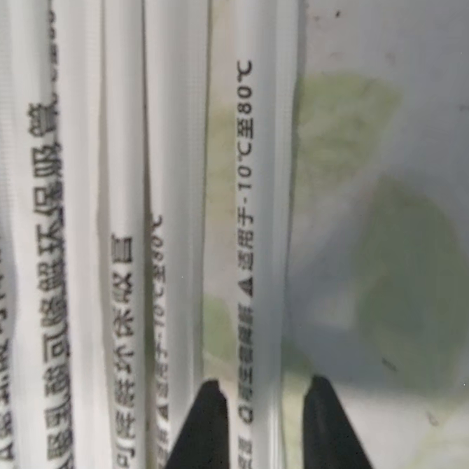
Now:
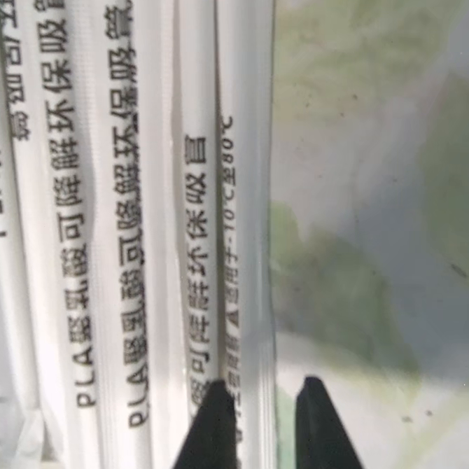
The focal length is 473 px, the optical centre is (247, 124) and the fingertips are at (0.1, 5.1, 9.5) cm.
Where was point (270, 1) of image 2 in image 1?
[203, 100]
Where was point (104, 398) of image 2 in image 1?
out of view
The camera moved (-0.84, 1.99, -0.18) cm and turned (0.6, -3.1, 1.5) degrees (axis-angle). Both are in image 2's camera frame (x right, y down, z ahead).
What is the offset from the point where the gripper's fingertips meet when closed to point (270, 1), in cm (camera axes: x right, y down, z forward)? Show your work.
In image 1: (203, 100)
Lens distortion: small
With the camera's turn undone = (203, 100) rotated by (-0.6, 3.1, -1.5) degrees = (228, 106)
Disparity in y = 106 - 1 = 105 px
Pixels from centre = 106 - 124 = -18 px
Depth = (focal length × move down - pixels from centre × move ahead) / disparity = (473 × 1.99 - (-18) × (-0.18)) / 105 = (941.27 - 3.24) / 105 = 938.03 / 105 = 8.9 cm
Right of the camera = (x - centre x) × depth / focal length = (270 - 247) × 8.9 / 473 = 0.4 cm
Down from the camera = (y - centre y) × depth / focal length = (1 - 124) × 8.9 / 473 = -2.3 cm
From the fingertips = (right, down, depth) - fingertips = (0.4, -2.3, 8.9) - (0.1, 5.1, 9.5) = (0.3, -7.4, -0.6) cm
Is that point where the fingertips would close? no
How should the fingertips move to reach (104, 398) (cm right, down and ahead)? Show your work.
In image 1: out of view, so can't triangulate
Depth ≈ 11.2 cm
Right of the camera ≈ -3.4 cm
Down from the camera ≈ 6.1 cm
From the fingertips = (right, down, depth) - fingertips = (-3.4, 6.1, 11.2) - (0.1, 5.1, 9.5) = (-3.5, 1.0, 1.7) cm
Is that point where the fingertips would close? maybe
